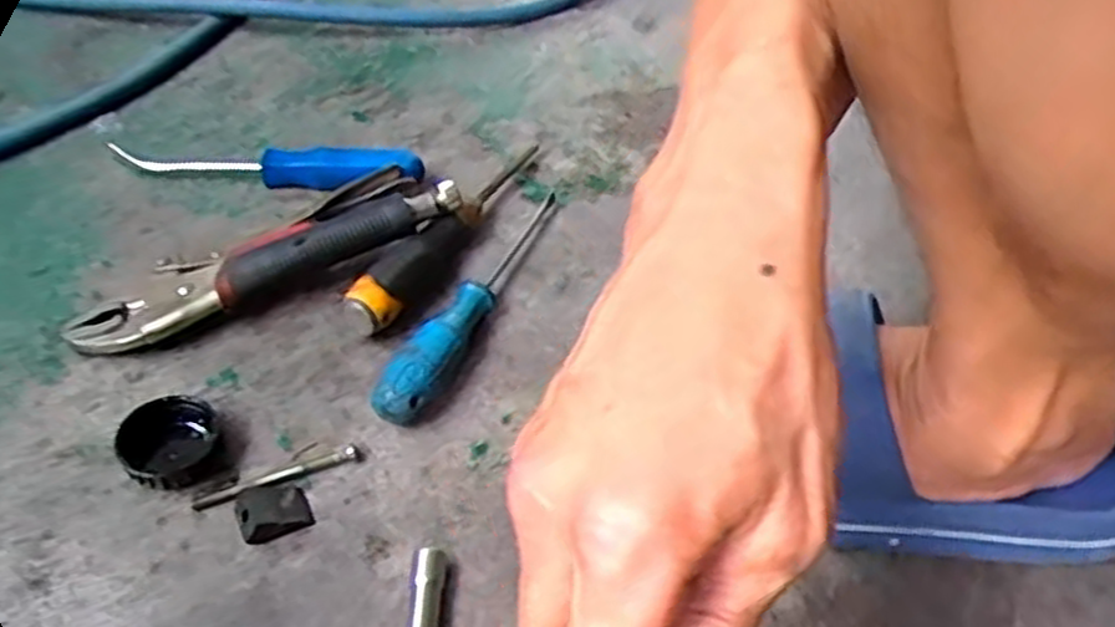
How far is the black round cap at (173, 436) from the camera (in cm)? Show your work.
Opposite edges: (114, 438), (220, 438)
Physical span ≈ 5.0 cm
Apparent span = 220 - 114 = 106 px
Focal length ≈ 900 px
Depth = focal length * physical span / apparent span = 900 * 5.0 / 106 = 42.5 cm
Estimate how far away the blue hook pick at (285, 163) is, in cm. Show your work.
Opposite edges: (130, 165), (426, 171)
Physical span ≈ 18.8 cm
Apparent span = sqrt((426 - 130)^2 + (171 - 165)^2) = 296 px
Depth = focal length * physical span / apparent span = 900 * 18.8 / 296 = 57.2 cm
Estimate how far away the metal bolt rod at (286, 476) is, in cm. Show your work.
Opposite edges: (191, 504), (360, 450)
Physical span ≈ 8.3 cm
Apparent span = sqrt((360 - 191)^2 + (504 - 450)^2) = 177 px
Depth = focal length * physical span / apparent span = 900 * 8.3 / 177 = 42.2 cm
